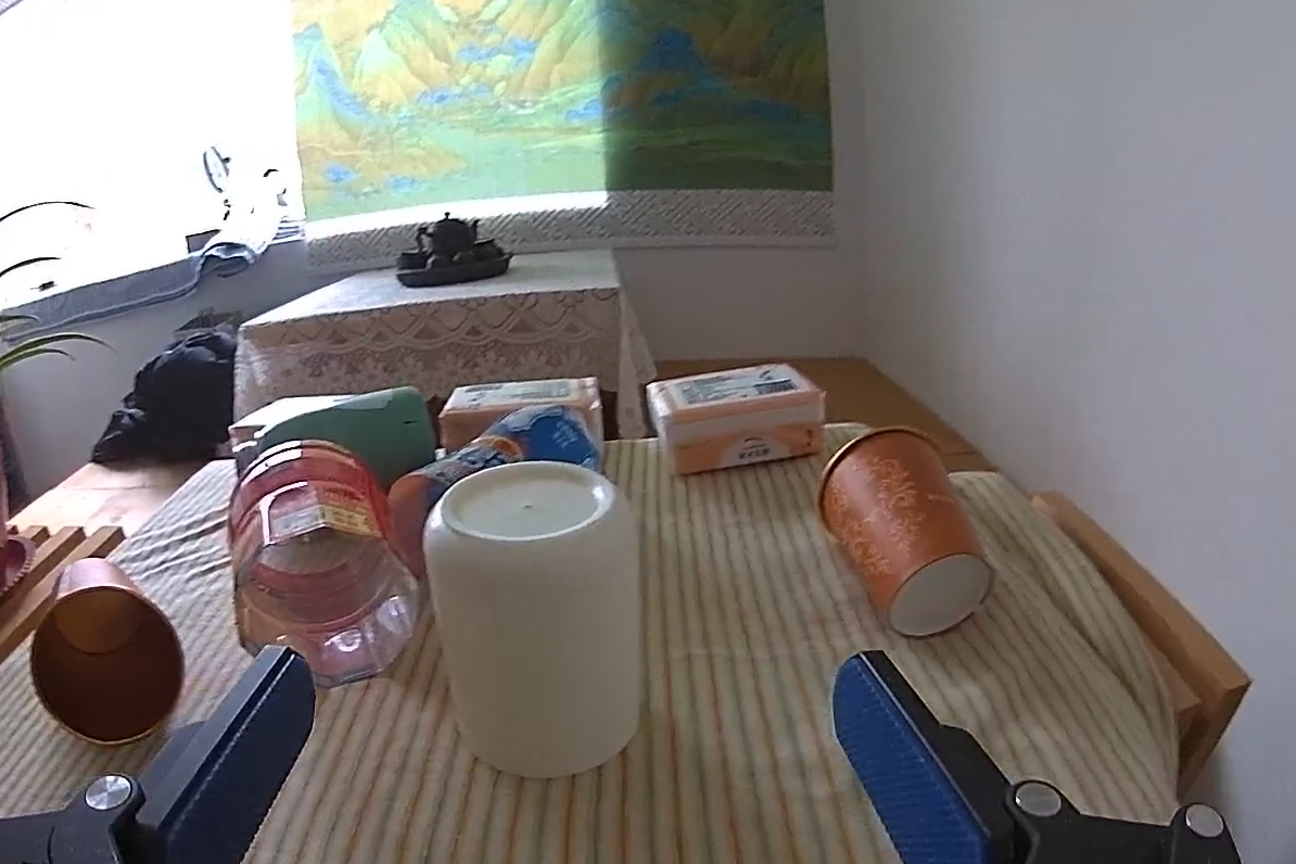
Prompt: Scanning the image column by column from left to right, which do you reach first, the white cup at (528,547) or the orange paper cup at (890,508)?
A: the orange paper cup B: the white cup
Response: B

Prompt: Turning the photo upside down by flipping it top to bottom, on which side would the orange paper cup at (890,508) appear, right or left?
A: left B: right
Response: B

